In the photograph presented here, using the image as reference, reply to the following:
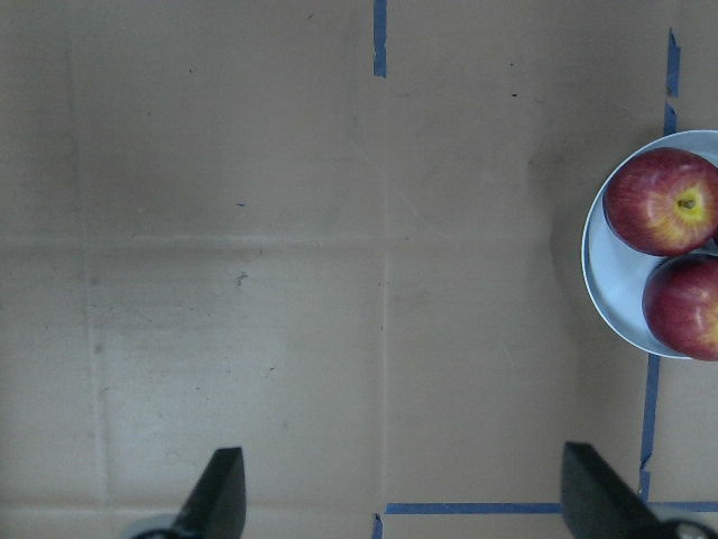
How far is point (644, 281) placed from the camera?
1.403 feet

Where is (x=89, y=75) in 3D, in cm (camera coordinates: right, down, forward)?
(-21.7, -15.6, 41.5)

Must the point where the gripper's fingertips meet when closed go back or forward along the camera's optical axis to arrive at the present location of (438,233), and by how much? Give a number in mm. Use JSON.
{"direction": "forward", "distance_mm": 270}

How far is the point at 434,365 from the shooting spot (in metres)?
0.445

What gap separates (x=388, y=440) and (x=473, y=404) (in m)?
0.080

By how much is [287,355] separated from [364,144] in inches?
7.38

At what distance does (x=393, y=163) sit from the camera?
0.423 m

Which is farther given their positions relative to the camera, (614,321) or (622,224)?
(614,321)

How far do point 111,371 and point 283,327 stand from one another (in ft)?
0.502

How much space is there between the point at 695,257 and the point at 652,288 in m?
0.037

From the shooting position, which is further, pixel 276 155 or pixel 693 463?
pixel 693 463

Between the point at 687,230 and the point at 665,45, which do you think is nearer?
the point at 687,230

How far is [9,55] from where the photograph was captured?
1.353ft

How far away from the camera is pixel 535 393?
448 mm

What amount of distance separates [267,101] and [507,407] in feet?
1.067

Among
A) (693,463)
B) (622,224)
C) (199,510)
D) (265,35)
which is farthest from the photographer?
(693,463)

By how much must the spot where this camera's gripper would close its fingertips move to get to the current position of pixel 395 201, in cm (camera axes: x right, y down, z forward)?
(1.6, -11.5, 26.7)

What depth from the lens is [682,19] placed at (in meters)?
0.408

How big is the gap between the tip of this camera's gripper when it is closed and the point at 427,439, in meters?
0.310

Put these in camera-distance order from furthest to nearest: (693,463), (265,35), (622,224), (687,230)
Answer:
(693,463)
(265,35)
(622,224)
(687,230)

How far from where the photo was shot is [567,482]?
0.465 ft

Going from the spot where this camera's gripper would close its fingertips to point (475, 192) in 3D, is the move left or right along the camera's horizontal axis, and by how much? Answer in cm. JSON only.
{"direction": "right", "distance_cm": 8.2}

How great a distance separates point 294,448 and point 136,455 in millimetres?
139

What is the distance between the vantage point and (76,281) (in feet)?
1.431

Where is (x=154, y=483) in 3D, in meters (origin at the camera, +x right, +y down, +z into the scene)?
(-0.182, 0.188, 0.460)

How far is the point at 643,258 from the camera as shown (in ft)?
1.397

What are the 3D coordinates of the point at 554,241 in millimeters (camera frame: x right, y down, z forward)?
(161, -24, 431)
